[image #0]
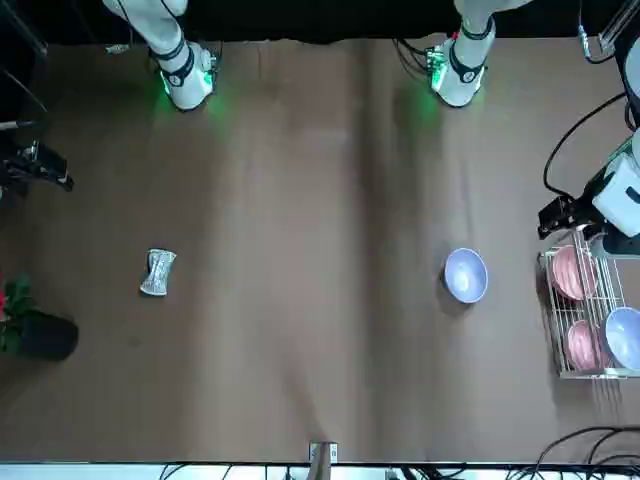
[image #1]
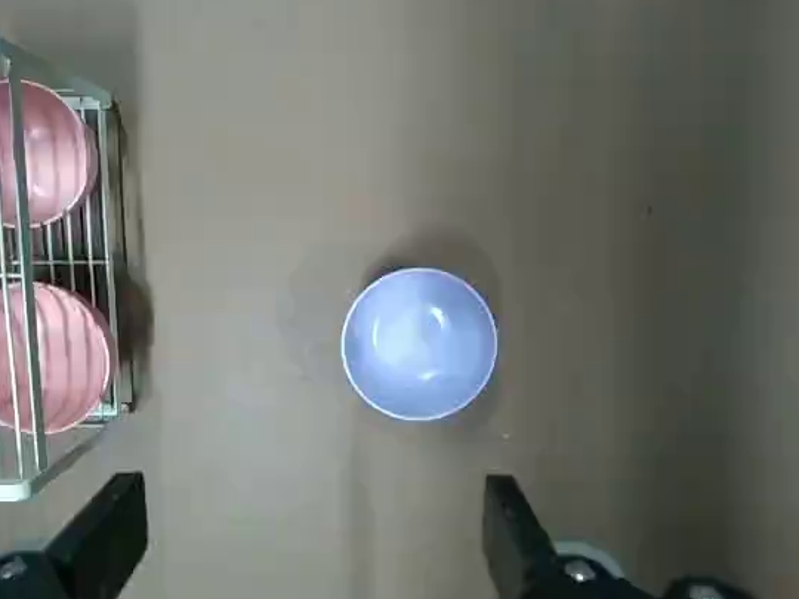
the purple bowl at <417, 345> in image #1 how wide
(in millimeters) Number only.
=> 138
